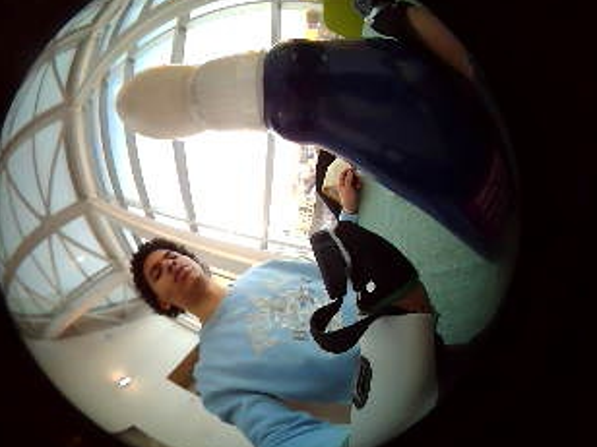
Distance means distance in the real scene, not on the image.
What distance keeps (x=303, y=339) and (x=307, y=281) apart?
164 mm

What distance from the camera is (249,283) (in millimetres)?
430

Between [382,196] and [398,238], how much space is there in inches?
4.74

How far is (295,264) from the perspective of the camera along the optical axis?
0.48 meters

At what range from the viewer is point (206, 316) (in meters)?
0.35

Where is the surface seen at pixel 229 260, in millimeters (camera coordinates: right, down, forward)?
(-750, 429, 1546)

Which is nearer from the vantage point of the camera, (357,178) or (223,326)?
(223,326)

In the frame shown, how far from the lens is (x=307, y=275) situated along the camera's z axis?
454 millimetres

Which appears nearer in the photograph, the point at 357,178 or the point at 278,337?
the point at 278,337

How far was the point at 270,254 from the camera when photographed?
1.76 meters

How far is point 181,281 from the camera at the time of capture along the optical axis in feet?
1.11

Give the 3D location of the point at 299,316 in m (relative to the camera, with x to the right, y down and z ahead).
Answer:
(0.012, 0.230, 0.343)

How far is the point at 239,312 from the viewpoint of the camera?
0.35 m

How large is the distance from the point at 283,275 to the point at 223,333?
0.24 metres

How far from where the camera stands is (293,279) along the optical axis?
0.43 meters

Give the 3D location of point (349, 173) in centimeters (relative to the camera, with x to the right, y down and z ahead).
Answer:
(16.7, -15.5, 45.9)

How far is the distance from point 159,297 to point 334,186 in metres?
0.92

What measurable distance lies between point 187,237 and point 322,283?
6.272 ft

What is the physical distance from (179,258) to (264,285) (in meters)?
0.29

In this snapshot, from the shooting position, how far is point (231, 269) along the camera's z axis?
1610 mm
